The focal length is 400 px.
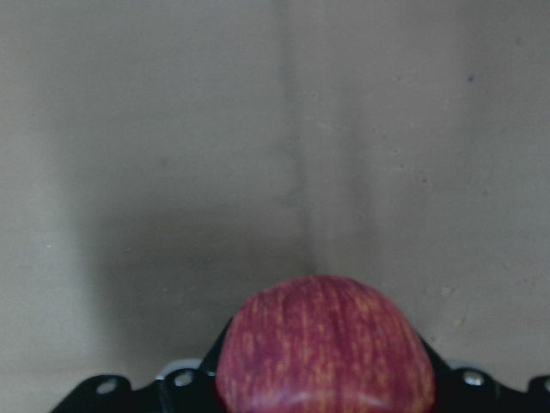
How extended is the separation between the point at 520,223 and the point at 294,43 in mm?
104

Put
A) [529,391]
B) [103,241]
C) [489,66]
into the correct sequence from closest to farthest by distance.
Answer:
[529,391]
[489,66]
[103,241]

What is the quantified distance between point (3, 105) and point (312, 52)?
0.115 m

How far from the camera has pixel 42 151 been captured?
0.495ft

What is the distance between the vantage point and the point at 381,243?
151mm

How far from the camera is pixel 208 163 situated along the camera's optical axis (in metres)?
0.148

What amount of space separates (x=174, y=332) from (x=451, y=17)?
156 mm

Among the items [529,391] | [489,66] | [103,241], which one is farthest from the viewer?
[103,241]

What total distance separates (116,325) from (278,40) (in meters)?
0.129

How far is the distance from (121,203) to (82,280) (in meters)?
0.038

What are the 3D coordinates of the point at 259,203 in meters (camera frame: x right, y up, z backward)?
(-0.009, 0.001, -0.150)

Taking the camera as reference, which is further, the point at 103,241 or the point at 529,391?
the point at 103,241

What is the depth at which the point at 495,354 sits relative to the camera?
160 mm

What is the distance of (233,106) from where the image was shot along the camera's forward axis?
5.60 inches

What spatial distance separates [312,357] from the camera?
10.2cm

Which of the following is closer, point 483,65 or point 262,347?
point 262,347

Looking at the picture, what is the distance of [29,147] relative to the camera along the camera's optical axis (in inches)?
5.95

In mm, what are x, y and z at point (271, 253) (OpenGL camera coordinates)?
(-4, -18, -155)

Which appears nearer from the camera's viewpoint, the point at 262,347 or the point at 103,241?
the point at 262,347

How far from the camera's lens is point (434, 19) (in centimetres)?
13.1

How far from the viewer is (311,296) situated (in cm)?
11.8

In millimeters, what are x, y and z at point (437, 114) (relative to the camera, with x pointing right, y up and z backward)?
(54, 32, -139)

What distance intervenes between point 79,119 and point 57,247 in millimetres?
53
